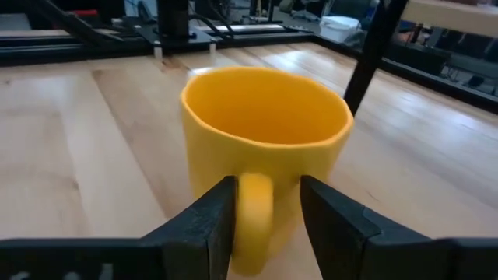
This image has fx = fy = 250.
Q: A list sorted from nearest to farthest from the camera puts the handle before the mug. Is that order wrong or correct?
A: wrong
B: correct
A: B
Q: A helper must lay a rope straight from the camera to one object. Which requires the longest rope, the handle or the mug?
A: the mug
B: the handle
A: A
